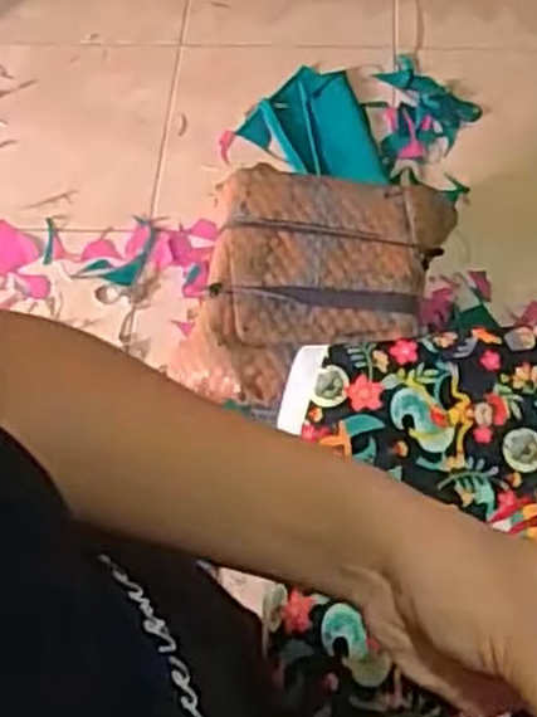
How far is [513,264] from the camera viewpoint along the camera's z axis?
1.485 meters

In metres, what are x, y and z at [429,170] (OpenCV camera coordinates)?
(0.275, -0.319, 1.543)

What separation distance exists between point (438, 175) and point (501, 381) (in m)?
0.979

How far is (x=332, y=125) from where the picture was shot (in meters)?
1.596

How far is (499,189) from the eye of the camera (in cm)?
151.4

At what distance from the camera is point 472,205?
152.2 cm

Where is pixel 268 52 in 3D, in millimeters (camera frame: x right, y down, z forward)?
(-3, -566, 1660)

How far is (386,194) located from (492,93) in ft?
1.715

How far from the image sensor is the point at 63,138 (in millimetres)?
1663

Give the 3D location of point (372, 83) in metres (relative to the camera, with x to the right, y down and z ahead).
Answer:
(0.189, -0.500, 1.629)

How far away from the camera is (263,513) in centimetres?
36.9

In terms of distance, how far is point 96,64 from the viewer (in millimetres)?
1702

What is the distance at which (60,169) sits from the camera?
163.5cm

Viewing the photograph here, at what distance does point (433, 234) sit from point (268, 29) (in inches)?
29.22

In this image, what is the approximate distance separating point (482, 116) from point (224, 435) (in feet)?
4.382

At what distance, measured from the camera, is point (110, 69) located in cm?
170.8
